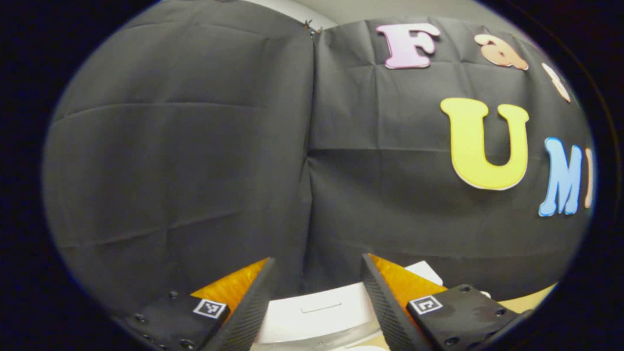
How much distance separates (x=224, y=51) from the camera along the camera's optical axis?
0.464 m

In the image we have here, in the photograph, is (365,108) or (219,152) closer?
(219,152)

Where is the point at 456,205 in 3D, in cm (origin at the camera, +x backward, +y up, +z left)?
(-43.0, -10.0, -43.9)

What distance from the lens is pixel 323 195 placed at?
711mm

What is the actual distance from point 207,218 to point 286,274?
0.446 metres

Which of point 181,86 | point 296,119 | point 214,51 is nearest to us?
point 181,86

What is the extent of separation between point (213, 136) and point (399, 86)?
0.663 metres

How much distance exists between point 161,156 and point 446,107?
867 millimetres

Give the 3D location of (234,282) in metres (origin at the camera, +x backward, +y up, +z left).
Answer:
(-0.098, -0.082, 0.053)

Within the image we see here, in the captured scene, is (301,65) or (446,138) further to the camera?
(301,65)

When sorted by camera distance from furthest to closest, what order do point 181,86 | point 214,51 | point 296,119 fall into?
point 296,119
point 214,51
point 181,86

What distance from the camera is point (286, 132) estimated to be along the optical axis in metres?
0.691

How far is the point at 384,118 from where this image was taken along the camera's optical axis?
585 millimetres

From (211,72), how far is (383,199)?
0.752m

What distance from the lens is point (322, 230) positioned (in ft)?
2.306

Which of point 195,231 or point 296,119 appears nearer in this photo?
point 195,231

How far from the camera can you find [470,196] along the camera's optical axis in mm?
403

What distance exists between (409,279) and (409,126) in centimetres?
57.2

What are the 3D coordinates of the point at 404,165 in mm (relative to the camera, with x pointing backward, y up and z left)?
(-537, 39, -294)

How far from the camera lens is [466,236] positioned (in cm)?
39.9

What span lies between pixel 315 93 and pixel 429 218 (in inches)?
29.40

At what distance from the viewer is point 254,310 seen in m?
0.078

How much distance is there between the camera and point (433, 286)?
0.245ft
